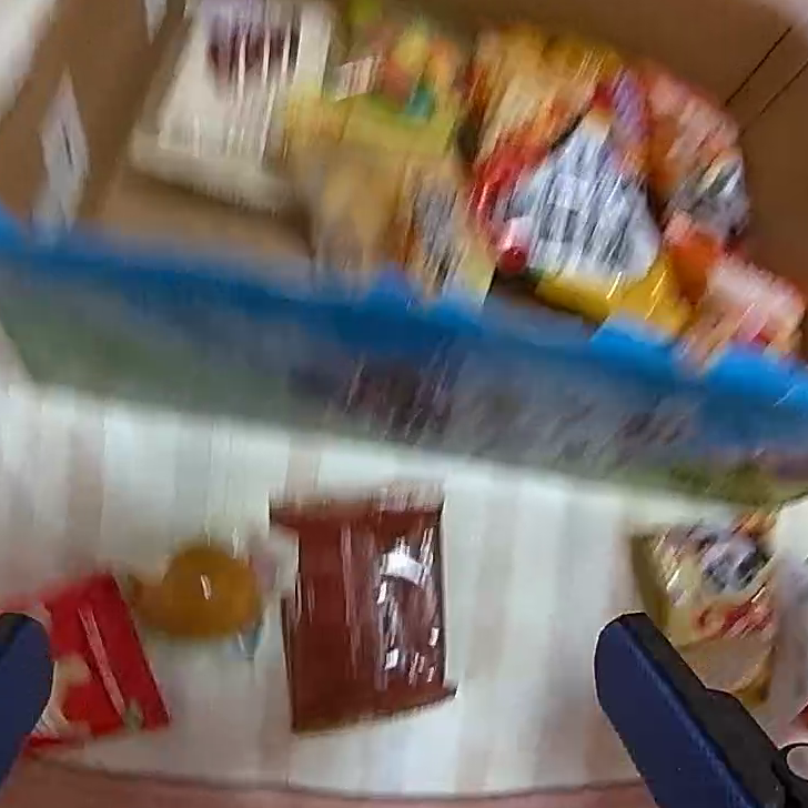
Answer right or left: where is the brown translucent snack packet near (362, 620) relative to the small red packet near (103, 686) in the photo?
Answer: right
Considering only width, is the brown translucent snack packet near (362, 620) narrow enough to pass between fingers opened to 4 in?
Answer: Yep
